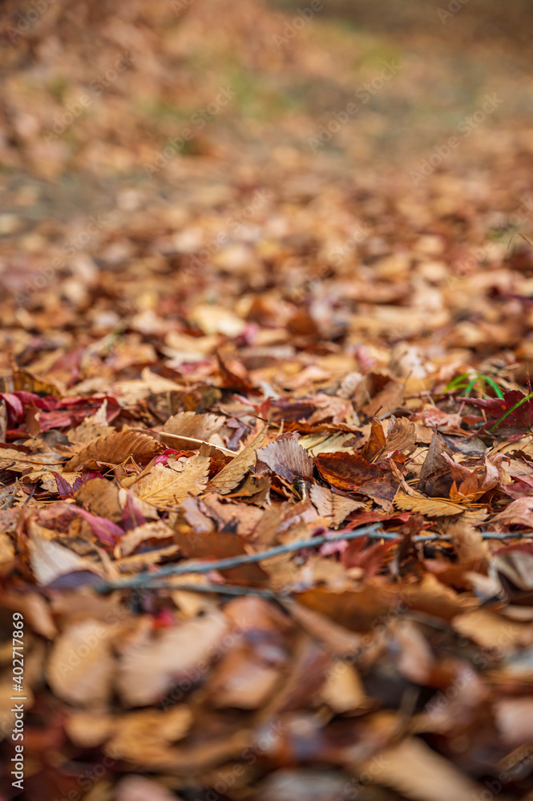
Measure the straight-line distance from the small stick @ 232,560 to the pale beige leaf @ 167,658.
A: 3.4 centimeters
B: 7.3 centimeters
B: 7.3 centimeters
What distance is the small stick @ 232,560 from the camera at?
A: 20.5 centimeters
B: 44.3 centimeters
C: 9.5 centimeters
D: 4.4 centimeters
B: 44.3 centimeters
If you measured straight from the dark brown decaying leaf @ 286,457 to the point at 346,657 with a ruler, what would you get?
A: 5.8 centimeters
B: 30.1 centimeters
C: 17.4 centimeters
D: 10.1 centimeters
C: 17.4 centimeters
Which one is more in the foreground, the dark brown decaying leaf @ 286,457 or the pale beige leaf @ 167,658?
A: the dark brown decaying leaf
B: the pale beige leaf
B: the pale beige leaf
